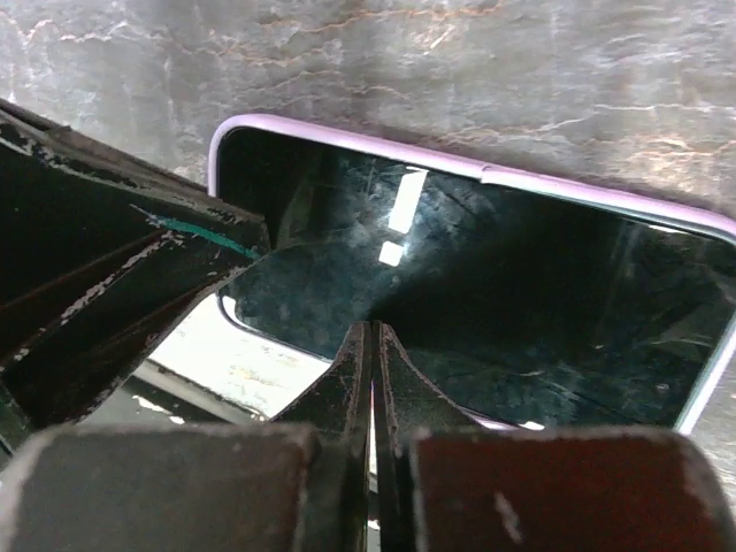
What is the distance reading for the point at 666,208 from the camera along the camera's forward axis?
114mm

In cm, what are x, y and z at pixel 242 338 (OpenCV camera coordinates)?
(-4.8, 2.4, 19.1)

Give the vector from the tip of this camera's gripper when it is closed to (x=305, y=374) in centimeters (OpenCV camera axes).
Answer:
(-2.5, 1.9, 3.6)

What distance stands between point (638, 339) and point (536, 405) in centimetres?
3.4

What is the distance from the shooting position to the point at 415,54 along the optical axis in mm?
132

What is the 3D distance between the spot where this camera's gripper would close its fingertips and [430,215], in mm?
40

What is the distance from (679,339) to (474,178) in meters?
0.07

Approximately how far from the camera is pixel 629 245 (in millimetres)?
119

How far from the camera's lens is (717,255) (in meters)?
0.11

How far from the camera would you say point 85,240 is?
0.355 feet

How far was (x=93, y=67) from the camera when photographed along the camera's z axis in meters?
0.17

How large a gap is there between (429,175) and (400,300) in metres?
0.04

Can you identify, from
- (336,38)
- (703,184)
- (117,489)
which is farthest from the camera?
(336,38)

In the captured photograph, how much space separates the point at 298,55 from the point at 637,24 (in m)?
0.09

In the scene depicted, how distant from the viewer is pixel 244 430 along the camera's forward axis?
0.04 m

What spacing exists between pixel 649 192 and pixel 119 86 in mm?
170

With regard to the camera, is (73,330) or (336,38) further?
(336,38)

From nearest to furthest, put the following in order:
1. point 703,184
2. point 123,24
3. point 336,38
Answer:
point 703,184 → point 336,38 → point 123,24

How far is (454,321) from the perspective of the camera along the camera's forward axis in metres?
0.14

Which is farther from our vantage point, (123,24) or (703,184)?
(123,24)

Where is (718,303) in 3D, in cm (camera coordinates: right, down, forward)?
(8.4, 0.6, 11.6)

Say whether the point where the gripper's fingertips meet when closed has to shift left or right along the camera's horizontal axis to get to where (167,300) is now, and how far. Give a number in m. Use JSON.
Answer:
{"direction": "left", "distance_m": 0.054}

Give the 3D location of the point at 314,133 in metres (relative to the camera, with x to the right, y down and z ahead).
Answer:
(-0.015, -0.040, 0.140)

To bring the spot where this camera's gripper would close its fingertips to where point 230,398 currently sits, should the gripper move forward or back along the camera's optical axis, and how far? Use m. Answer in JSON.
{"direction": "forward", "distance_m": 0.056}

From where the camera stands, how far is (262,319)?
172 millimetres

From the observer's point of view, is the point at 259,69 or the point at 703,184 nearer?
the point at 703,184

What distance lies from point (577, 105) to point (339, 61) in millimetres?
66
